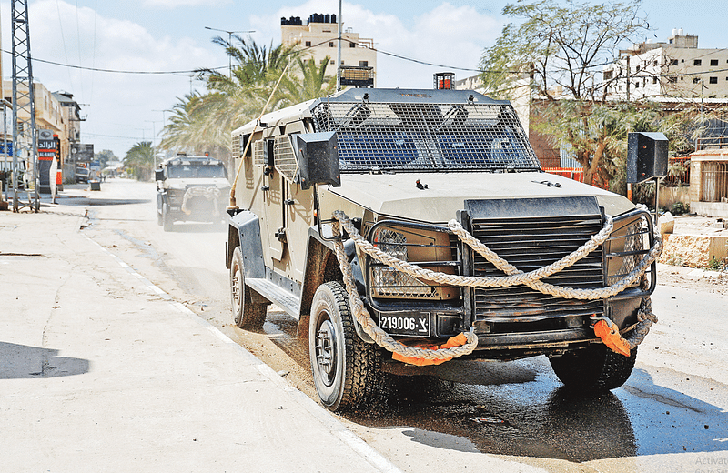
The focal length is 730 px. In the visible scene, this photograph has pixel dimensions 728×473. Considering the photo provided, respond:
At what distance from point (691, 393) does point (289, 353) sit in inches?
142

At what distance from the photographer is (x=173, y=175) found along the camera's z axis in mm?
22359

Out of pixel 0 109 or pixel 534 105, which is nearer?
pixel 534 105

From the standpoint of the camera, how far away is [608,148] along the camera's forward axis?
26.0 m

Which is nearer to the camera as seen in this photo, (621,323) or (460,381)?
(621,323)

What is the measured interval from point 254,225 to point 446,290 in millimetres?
3663

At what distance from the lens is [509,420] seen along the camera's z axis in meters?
5.20

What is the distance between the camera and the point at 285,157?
6730 mm

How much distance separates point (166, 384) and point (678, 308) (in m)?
6.61

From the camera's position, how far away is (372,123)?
21.2 feet

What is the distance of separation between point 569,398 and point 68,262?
10616 millimetres

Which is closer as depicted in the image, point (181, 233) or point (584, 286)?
point (584, 286)

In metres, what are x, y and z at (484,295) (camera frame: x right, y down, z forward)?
(0.77, 0.37, 4.64)

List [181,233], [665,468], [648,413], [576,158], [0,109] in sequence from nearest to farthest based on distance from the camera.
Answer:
1. [665,468]
2. [648,413]
3. [181,233]
4. [576,158]
5. [0,109]

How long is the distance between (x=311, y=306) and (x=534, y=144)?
3185cm

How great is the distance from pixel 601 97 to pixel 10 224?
20.3 metres

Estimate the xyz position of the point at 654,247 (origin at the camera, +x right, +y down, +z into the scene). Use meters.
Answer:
(2.02, 0.08, 5.08)

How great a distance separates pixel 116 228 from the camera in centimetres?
2275

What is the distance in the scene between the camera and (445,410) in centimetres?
542

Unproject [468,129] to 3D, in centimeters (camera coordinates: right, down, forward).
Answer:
(95, -97, 666)

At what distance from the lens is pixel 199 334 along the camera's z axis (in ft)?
24.7

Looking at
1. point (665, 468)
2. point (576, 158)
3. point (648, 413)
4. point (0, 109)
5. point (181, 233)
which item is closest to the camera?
point (665, 468)

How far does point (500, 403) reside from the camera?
5625 mm
